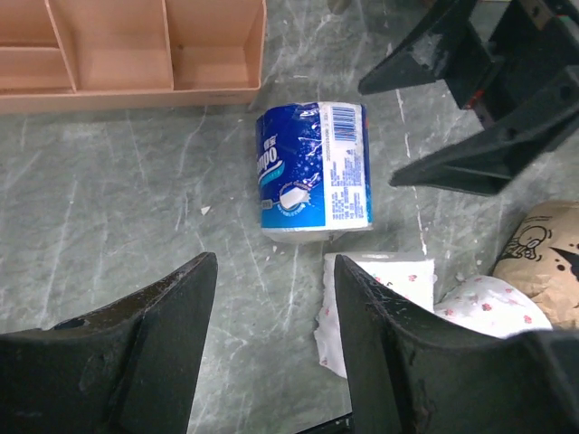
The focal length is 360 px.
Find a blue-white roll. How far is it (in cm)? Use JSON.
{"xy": [312, 144], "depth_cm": 29.3}
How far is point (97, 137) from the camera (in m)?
0.338
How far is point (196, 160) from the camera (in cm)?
36.6
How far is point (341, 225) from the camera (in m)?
0.299
